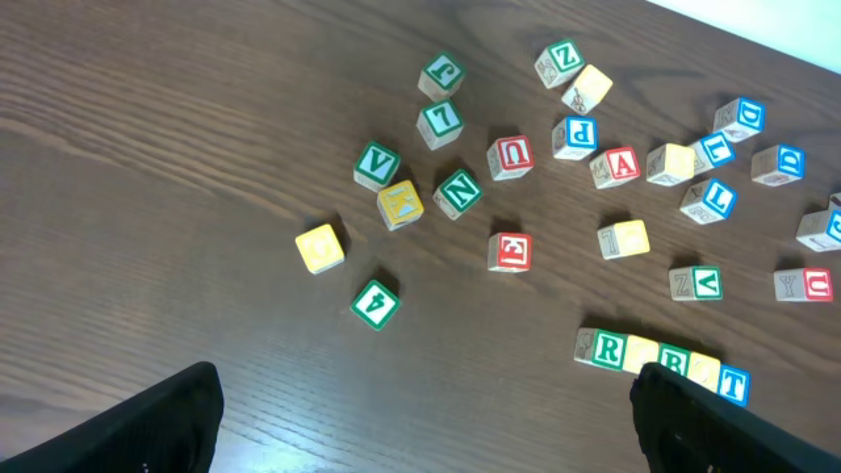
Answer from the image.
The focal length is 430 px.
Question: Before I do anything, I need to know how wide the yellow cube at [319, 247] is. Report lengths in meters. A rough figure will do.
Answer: around 0.03 m

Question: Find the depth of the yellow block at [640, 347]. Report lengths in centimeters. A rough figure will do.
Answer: around 37 cm

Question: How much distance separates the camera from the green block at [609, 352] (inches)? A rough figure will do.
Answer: around 14 in

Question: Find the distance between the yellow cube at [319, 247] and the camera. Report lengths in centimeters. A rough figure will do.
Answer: around 34 cm

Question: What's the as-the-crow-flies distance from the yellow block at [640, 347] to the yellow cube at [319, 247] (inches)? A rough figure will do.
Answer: around 11 in

